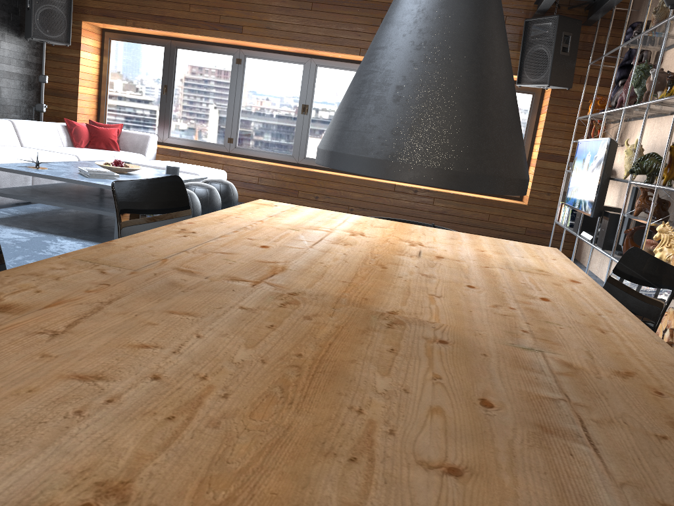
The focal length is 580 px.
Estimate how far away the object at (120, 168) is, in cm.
511.8
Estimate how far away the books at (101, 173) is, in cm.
464.1
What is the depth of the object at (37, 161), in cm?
458.1
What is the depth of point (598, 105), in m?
5.84
